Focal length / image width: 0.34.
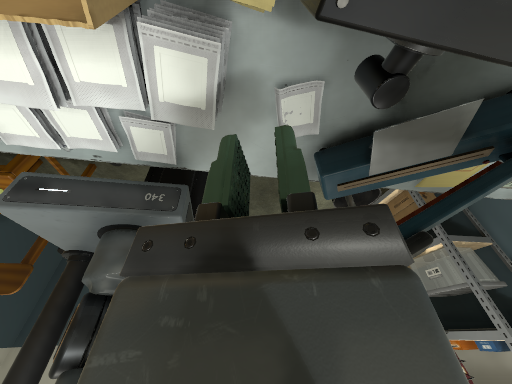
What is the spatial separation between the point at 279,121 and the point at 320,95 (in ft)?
0.227

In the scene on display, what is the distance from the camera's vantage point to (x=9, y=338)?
5.546 ft

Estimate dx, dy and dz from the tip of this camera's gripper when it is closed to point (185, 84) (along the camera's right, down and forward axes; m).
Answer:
(-0.079, -0.088, 0.074)

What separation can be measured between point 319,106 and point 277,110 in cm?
6.5

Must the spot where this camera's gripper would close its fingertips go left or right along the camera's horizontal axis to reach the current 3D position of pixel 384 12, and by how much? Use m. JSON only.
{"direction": "right", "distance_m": 0.072}

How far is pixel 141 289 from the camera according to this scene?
6.2 cm

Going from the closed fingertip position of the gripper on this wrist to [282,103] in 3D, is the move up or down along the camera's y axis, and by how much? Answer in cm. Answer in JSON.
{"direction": "up", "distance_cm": 10.4}

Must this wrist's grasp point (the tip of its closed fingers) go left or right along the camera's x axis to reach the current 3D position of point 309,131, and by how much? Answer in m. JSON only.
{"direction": "right", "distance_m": 0.088}

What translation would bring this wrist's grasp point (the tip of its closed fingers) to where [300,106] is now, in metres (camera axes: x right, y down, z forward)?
(0.064, -0.104, 0.161)

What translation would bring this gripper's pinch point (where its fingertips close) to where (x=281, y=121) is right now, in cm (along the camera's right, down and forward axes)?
(3.7, -8.7, 17.5)

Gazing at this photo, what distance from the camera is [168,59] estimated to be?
0.188 metres

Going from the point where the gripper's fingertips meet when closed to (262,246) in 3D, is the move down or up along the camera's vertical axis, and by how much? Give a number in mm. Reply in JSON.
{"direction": "down", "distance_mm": 44}

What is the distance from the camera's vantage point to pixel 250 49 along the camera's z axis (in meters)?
0.234

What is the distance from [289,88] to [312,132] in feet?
0.298

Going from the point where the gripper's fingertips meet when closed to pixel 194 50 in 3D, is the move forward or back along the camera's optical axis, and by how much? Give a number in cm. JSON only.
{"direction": "forward", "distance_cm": 5.6}

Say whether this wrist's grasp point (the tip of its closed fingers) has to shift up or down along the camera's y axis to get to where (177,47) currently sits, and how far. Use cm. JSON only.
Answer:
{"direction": "up", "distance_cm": 11.3}

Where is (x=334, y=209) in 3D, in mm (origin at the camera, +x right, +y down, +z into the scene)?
(27, 6, 65)

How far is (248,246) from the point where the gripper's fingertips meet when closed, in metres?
0.079

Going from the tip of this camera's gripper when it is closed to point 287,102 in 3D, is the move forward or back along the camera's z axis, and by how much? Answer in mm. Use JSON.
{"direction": "forward", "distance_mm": 154}

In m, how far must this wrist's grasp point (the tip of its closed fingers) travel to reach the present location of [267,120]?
0.206
